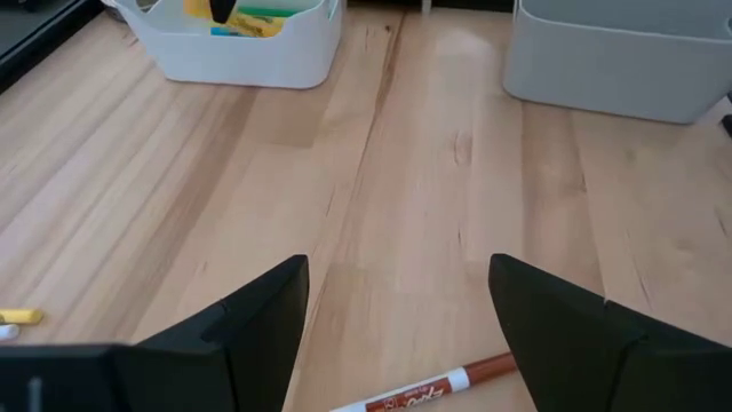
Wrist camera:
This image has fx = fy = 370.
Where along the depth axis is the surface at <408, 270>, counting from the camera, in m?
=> 0.260 meters
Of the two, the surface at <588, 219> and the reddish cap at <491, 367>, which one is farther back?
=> The surface at <588, 219>
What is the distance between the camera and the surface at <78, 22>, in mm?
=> 458 millimeters
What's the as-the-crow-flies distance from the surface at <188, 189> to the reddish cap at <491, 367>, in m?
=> 0.263 meters
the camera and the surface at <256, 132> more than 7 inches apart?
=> Yes
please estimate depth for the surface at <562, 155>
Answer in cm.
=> 32.1 centimeters
